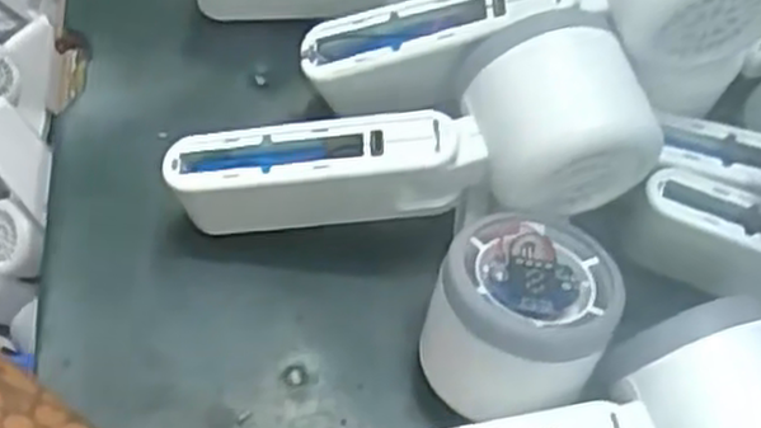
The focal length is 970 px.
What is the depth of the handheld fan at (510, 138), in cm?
34.3
